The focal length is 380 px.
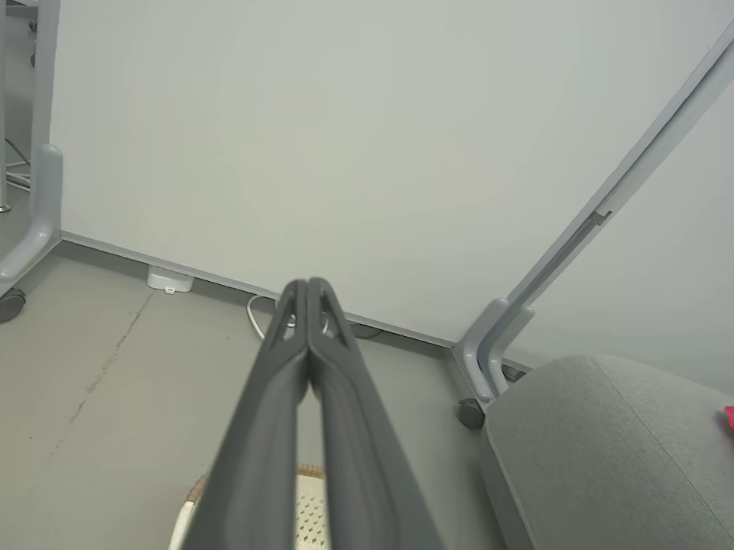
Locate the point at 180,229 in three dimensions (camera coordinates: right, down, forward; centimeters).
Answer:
(-36.2, -8.9, 68.7)

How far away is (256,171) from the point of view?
0.647m

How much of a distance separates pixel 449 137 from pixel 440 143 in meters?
0.018

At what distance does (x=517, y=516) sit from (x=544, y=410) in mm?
166

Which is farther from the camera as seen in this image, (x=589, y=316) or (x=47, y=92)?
(x=589, y=316)

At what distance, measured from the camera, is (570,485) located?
1.780 feet

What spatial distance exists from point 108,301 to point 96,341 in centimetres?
10.2

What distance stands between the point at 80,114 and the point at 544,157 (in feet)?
2.663

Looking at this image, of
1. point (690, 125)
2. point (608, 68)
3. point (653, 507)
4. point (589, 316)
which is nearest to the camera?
point (653, 507)

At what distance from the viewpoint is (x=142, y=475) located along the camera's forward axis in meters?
0.483

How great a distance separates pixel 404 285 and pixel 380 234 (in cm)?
14.3

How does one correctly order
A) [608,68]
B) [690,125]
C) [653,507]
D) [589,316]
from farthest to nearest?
[589,316] → [690,125] → [608,68] → [653,507]

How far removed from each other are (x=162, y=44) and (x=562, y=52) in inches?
24.64

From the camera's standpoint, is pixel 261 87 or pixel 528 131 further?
pixel 528 131

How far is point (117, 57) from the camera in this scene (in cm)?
50.9

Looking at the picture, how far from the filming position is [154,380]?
595 millimetres

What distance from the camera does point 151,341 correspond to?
2.133 feet

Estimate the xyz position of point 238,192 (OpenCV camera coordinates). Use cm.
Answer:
(-23.5, -15.4, 66.4)

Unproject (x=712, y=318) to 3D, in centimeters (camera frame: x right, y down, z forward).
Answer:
(87.9, 11.2, 103.1)

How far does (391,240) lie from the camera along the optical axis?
2.538 ft

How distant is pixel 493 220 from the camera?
30.77 inches

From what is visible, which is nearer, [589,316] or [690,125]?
[690,125]

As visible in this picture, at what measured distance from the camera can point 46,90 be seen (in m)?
0.514
